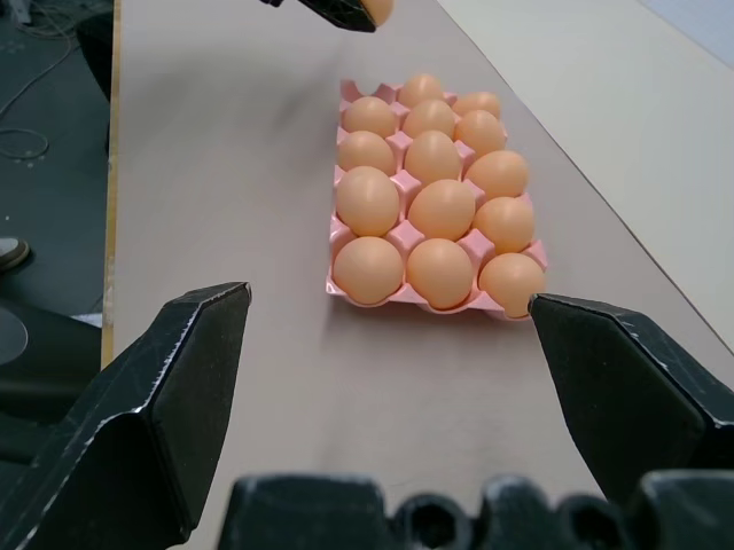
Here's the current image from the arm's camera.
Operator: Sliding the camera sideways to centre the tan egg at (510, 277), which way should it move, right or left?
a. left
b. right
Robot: b
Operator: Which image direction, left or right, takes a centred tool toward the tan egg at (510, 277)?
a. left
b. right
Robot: b
